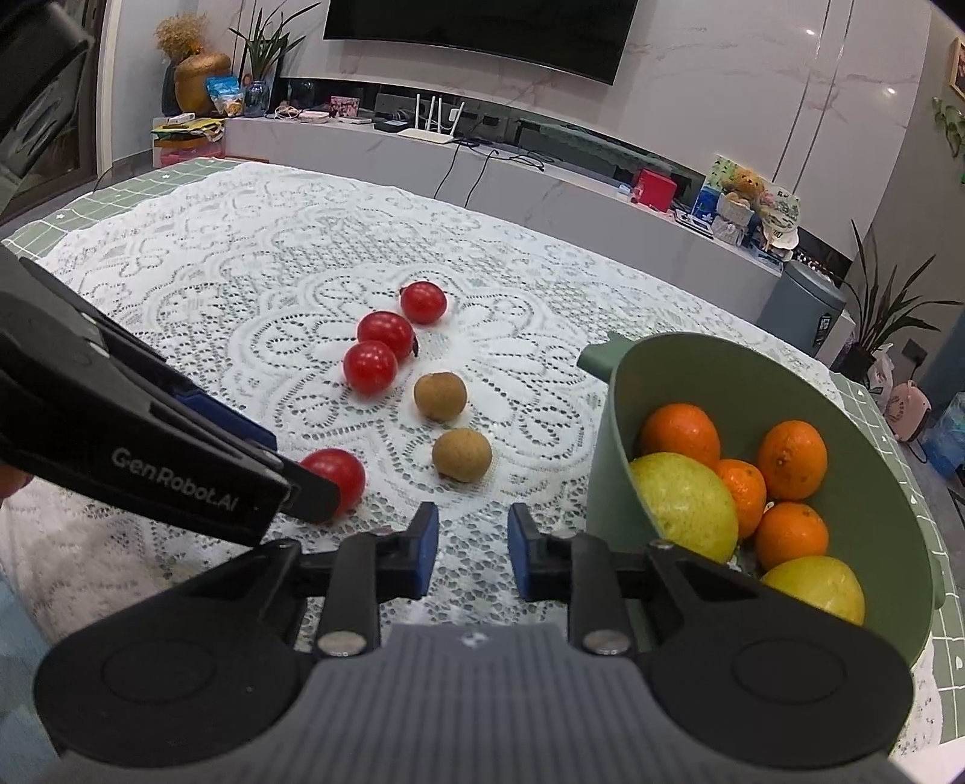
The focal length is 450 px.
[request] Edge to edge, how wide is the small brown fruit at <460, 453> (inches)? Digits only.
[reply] 1.1
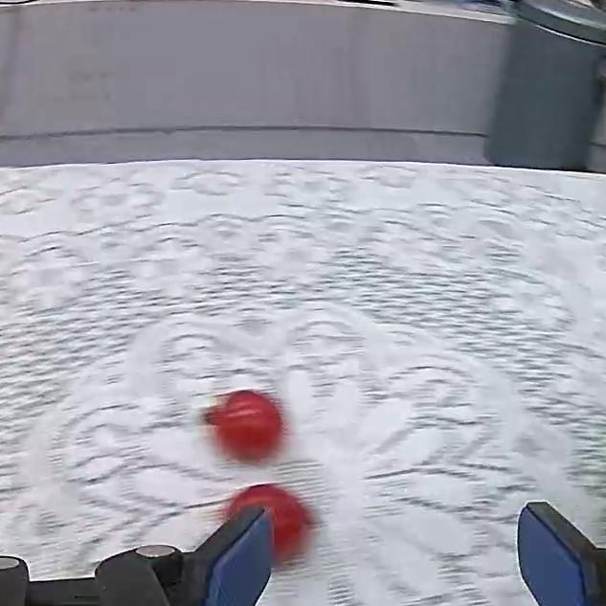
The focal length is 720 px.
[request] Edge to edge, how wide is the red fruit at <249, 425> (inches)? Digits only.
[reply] 1.2
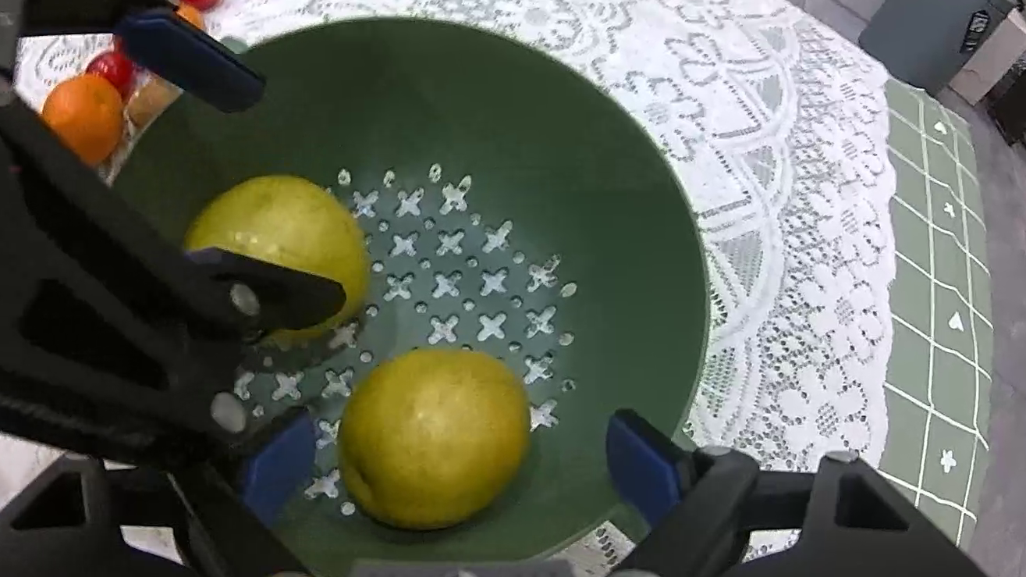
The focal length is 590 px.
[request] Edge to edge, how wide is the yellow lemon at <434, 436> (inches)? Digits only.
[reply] 2.4
